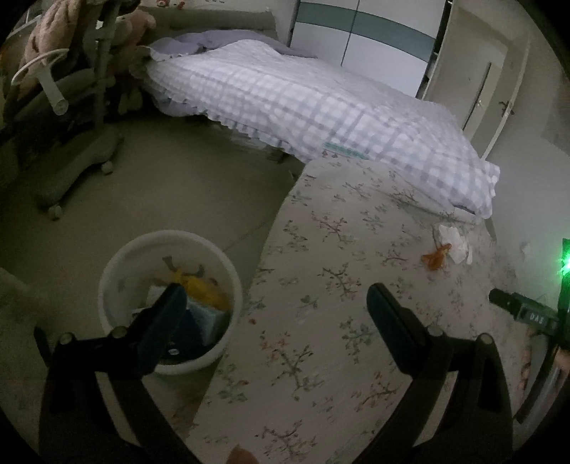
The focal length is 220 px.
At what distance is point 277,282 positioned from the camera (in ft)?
0.822

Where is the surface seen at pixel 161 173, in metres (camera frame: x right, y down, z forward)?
(-0.473, -0.210, 0.792)

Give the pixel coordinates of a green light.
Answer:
[564,260]

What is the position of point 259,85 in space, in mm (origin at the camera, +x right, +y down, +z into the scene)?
(-52, -420, 563)

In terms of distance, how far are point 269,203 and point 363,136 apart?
428 millimetres

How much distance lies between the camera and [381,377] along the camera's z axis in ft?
0.590

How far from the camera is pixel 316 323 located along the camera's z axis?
0.221 m

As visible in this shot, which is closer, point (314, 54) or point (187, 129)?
point (187, 129)

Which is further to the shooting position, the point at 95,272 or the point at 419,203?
the point at 95,272

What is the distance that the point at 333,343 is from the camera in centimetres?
20.6

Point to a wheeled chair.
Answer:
(71,142)

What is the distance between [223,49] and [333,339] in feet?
4.529

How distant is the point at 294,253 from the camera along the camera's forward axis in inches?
11.07

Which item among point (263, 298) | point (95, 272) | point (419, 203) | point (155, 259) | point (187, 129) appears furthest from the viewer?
point (187, 129)

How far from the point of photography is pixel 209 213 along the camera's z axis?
0.708 meters

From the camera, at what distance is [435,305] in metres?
0.250

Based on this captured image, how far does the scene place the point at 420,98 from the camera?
1584 millimetres

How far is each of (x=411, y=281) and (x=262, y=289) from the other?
219 mm

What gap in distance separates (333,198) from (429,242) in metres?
0.201
